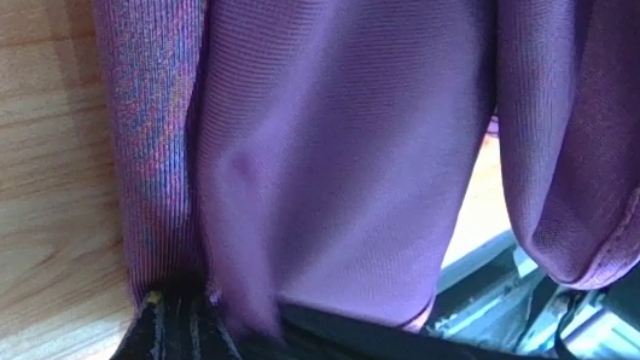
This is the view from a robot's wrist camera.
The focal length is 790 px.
Operator: Estimate the distance that separates the napkin at 360,40 and the spot at 267,329.
Options: 3 cm | 2 cm | 5 cm
Robot: 5 cm
Operator: Estimate how far from the lens the napkin at 360,40 is.
Options: 13 cm | 7 cm
Robot: 13 cm
Operator: Distance to the spot at 608,344 exceeds distance to the spot at 464,132 by how much?
Options: 20 cm | 32 cm
Robot: 32 cm
Operator: Of the spot at 297,225 and the spot at 523,190, which one is farther from the camera?
Options: the spot at 523,190 | the spot at 297,225
Robot: the spot at 523,190
Operator: What distance is there between the spot at 608,344 and the spot at 461,166?
Options: 24 cm | 35 cm
Robot: 35 cm
Operator: I need to know if the spot at 461,166 is closer than 8.3 cm to the camera.
Options: No | Yes
Robot: No
Operator: how about the spot at 267,329, is it farther than 18 cm from the camera
Options: Yes | No
Robot: No
